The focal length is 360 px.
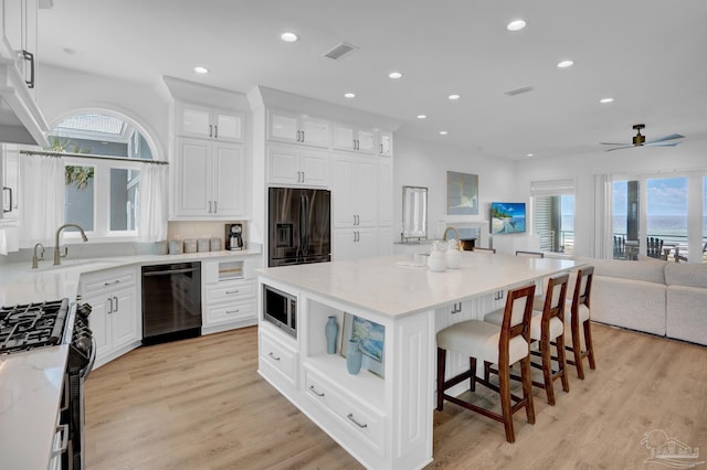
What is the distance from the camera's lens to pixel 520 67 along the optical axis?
3484 mm

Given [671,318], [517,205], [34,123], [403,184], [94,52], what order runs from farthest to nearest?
[517,205]
[403,184]
[671,318]
[94,52]
[34,123]

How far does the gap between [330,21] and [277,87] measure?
61.3 inches

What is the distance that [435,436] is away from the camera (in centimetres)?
224

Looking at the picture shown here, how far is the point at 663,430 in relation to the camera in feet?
7.60

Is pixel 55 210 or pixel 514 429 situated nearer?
pixel 514 429

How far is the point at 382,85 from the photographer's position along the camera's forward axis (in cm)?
400

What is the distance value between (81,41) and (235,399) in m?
3.23

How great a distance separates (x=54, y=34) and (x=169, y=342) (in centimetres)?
297

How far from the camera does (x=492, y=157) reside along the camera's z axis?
8359mm

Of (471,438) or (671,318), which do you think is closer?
(471,438)

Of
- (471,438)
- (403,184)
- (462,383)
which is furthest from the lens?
(403,184)

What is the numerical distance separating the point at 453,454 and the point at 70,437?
1.85 meters

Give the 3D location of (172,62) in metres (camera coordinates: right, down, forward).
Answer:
(-1.72, -1.64, 3.46)

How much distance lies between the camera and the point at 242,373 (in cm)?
313

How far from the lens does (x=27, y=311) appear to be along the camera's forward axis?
5.60 ft

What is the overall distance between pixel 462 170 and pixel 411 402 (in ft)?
21.3

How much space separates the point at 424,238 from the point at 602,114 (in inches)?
126

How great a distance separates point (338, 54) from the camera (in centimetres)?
323

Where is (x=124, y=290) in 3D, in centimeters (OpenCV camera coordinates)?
(-221, 54, 352)

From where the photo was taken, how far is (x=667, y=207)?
6.94 m

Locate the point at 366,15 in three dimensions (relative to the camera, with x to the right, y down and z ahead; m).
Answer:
(0.09, -1.58, 2.62)

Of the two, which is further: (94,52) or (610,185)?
(610,185)
